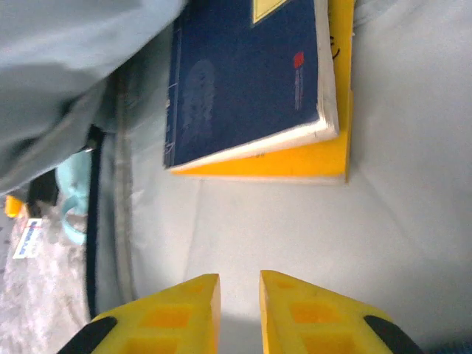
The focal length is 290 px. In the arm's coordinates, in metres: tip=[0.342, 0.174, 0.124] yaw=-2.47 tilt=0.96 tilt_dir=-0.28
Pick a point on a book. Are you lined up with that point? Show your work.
Book: pixel (253, 88)
Where the gripper would land if lowered vertically: (352, 273)
Error right in the picture: about -0.021 m
Error up in the picture: about 0.105 m
Picture right, in the arm's axes = (cos(yaw), sin(yaw)) = (cos(-2.47), sin(-2.47)) = (-0.783, -0.622)
Picture up, in the arm's axes = (-sin(yaw), cos(yaw)) = (0.622, -0.783)
Move = error right * picture right + error up * picture up = -0.021 * (-0.783, -0.622) + 0.105 * (0.622, -0.783) = (0.082, -0.069) m
New position = tip + move = (0.342, 0.174) + (0.082, -0.069) = (0.424, 0.105) m
Length of the move = sqrt(0.082^2 + (-0.069)^2) = 0.107 m
Lined up (within 0.02 m)? 0.107 >= 0.02, so no
